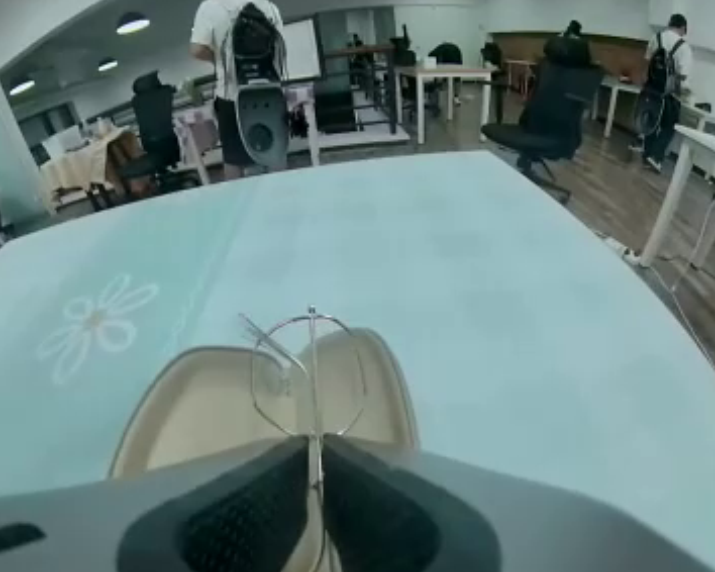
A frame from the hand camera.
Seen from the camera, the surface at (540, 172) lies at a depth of 213 centimeters.
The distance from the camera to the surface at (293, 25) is 156 centimeters.
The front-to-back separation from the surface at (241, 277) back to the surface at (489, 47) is 447 centimeters.
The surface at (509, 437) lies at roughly 17 centimeters from the camera.
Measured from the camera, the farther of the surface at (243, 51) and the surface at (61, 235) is the surface at (243, 51).
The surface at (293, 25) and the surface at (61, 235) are 194 centimeters apart.
